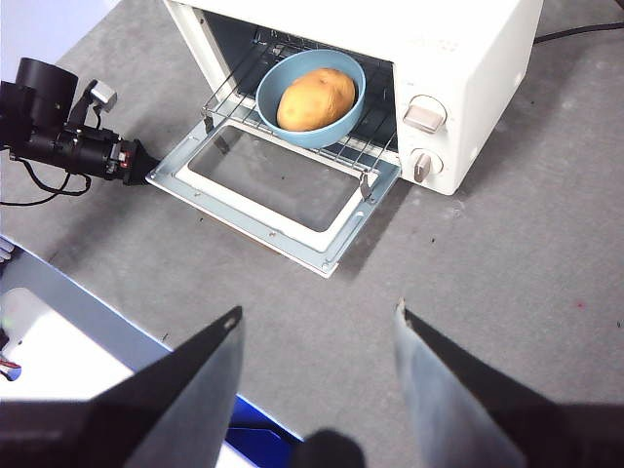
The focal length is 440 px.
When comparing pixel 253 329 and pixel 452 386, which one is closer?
pixel 452 386

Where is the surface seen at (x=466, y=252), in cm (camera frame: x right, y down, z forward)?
(16.5, 2.2, 49.5)

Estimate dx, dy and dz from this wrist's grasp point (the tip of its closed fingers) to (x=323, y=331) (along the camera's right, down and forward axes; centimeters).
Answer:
(0.4, 8.3, 35.0)

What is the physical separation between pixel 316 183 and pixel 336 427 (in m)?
0.297

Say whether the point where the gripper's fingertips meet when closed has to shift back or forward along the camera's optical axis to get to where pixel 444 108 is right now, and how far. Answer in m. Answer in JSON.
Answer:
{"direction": "forward", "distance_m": 0.255}

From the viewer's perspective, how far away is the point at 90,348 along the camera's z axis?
0.525 metres

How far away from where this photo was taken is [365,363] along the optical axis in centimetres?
45.9

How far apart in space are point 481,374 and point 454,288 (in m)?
0.405

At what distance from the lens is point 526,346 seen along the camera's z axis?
43.5 cm

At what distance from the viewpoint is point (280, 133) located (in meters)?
0.453

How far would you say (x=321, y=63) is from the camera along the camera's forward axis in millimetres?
486

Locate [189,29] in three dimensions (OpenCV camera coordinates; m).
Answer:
(-0.153, -0.239, 0.521)

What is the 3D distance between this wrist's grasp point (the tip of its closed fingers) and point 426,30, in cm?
32.7

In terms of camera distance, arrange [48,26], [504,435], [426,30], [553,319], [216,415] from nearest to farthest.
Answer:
[504,435]
[216,415]
[426,30]
[553,319]
[48,26]

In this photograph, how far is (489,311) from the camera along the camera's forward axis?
0.458 m

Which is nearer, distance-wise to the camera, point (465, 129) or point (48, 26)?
point (465, 129)

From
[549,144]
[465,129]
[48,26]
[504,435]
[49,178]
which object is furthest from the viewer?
[48,26]

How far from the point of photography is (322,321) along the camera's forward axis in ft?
1.605

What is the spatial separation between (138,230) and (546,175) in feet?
1.715

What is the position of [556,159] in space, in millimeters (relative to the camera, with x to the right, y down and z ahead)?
(282, -87, 528)

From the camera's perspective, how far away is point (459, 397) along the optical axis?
0.089 m

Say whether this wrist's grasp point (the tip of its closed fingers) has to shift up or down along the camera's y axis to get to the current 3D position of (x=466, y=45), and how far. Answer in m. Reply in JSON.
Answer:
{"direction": "up", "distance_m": 0.179}

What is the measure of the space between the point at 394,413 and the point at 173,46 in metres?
0.701

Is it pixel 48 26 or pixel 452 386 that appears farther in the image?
pixel 48 26

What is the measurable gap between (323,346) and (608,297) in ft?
0.962

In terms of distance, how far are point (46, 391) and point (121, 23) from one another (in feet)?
2.222

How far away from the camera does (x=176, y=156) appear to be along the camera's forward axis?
615 millimetres
